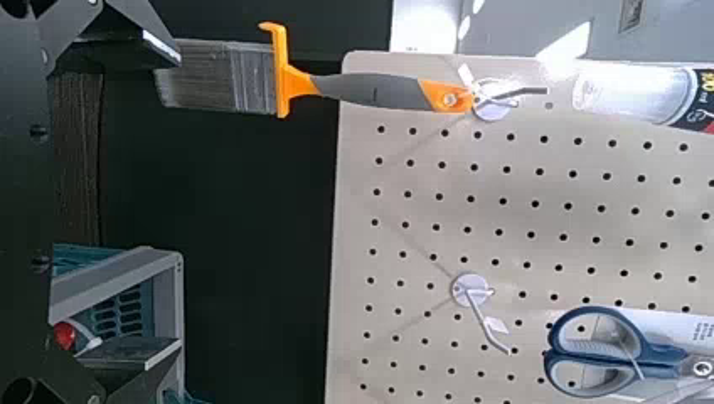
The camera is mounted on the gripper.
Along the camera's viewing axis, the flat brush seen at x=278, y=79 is 25.9 centimeters out.
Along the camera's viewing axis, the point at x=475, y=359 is 35.9 centimeters out.
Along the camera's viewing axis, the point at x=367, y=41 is 36.3 centimeters out.
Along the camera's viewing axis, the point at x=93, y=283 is 20.9 centimeters out.
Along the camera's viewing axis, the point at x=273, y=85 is 26.6 centimeters out.
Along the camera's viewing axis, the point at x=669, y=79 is 22.2 centimeters out.
